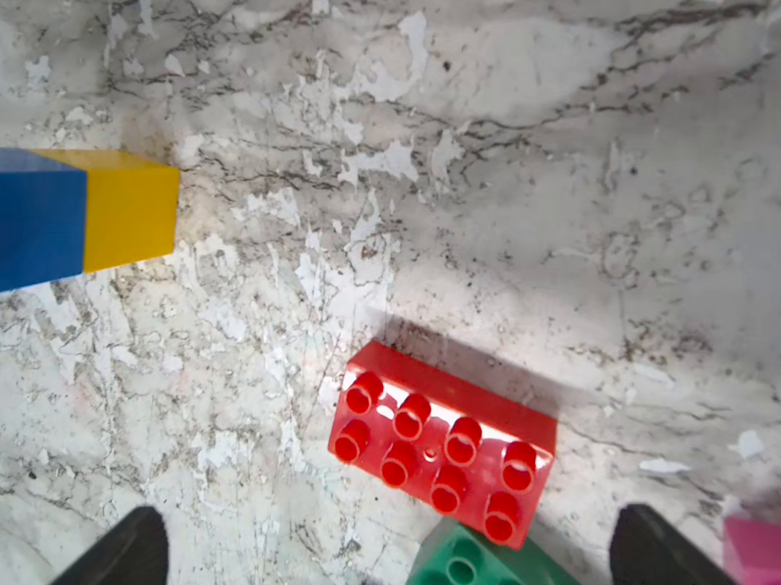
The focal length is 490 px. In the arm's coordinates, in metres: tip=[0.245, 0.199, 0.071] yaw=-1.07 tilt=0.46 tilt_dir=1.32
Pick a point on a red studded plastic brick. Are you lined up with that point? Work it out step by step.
Red studded plastic brick: at (458, 446)
Going straight down, the gripper lands at: (439, 419)
Gap right in the image ≈ 0.006 m
Gap up in the image ≈ -0.006 m
Image right, in the arm's axes = (cos(yaw), sin(yaw)) = (cos(-1.07), sin(-1.07)) = (0.480, -0.877)
Image up, in the arm's axes = (-sin(yaw), cos(yaw)) = (0.877, 0.480)
Move = gap right · image right + gap up · image up = 0.006 · (0.480, -0.877) + (-0.006) · (0.877, 0.480) = (-0.002, -0.008) m
New position = tip + move = (0.245, 0.199) + (-0.002, -0.008) = (0.243, 0.191) m
Length of the move = √((-0.002)² + (-0.008)²) = 0.008 m
Lined up (within 0.02 m)? 0.008 < 0.02, so yes
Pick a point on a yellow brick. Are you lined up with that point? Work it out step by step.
Yellow brick: at (132, 187)
Going straight down, the gripper lands at: (439, 419)
Gap right in the image ≈ -0.109 m
Gap up in the image ≈ 0.061 m
Image right, in the arm's axes = (cos(yaw), sin(yaw)) = (cos(-1.07), sin(-1.07)) = (0.480, -0.877)
Image up, in the arm's axes = (-sin(yaw), cos(yaw)) = (0.877, 0.480)
Move = gap right · image right + gap up · image up = -0.109 · (0.480, -0.877) + 0.061 · (0.877, 0.480) = (0.001, 0.125) m
New position = tip + move = (0.245, 0.199) + (0.001, 0.125) = (0.246, 0.324) m
Length of the move = √(0.001² + 0.125²) = 0.125 m
Lined up (within 0.02 m)? 0.125 ≥ 0.02, so no
